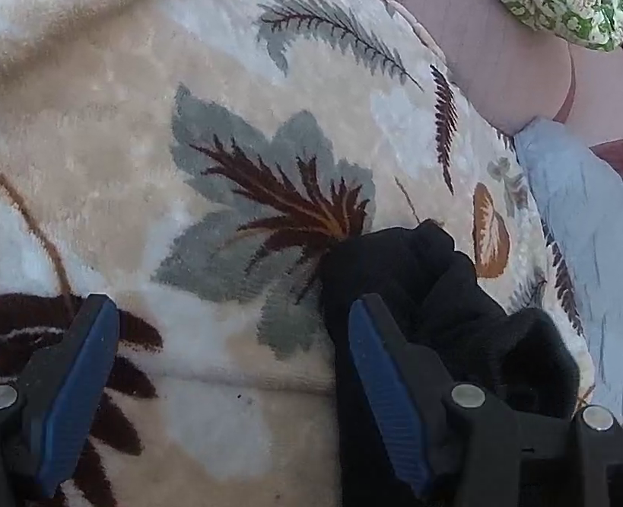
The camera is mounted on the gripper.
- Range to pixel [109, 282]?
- About 0.130 metres
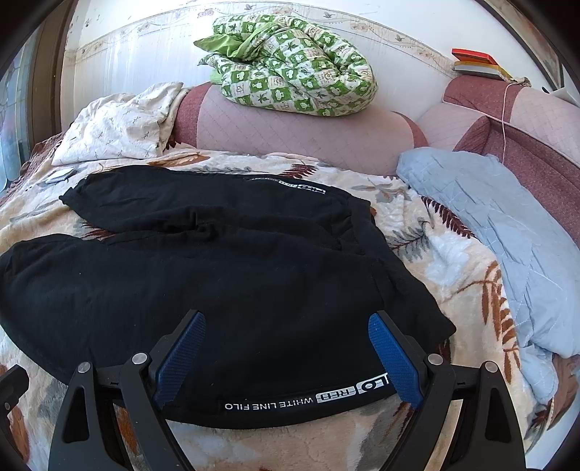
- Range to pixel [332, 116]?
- About 0.497 metres
